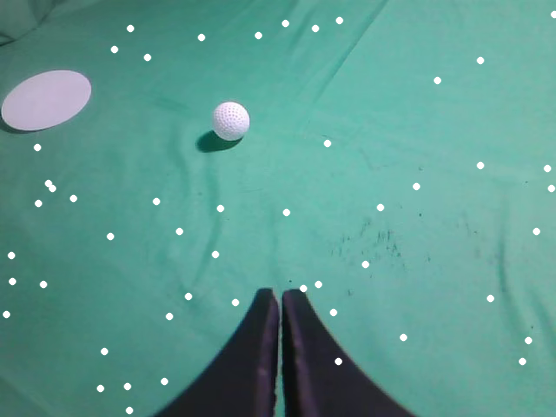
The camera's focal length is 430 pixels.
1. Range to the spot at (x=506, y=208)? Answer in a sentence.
The photo places the spot at (x=506, y=208) at a depth of 346 mm.
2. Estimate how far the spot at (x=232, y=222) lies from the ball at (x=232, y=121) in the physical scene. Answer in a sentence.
The ball at (x=232, y=121) and the spot at (x=232, y=222) are 112 mm apart.
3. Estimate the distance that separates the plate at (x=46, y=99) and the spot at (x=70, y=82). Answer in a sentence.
A string stretched from the plate at (x=46, y=99) to the spot at (x=70, y=82) would measure 42 mm.
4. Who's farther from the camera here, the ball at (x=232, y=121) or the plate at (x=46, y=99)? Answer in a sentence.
Looking at the ball at (x=232, y=121) and the plate at (x=46, y=99), the one further back is the plate.
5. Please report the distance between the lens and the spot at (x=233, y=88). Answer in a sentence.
The estimated depth of the spot at (x=233, y=88) from the camera is 536 mm.
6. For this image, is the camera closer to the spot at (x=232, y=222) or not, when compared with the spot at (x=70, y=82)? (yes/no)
Yes.
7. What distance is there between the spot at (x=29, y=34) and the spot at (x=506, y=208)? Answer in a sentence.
The distance from the spot at (x=29, y=34) to the spot at (x=506, y=208) is 797 mm.
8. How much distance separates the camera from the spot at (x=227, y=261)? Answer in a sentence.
Looking through the camera, the spot at (x=227, y=261) is about 362 mm away.
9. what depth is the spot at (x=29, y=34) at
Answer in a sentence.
Measured from the camera, the spot at (x=29, y=34) is 753 mm away.
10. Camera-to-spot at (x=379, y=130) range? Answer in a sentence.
The spot at (x=379, y=130) is at a depth of 434 mm.
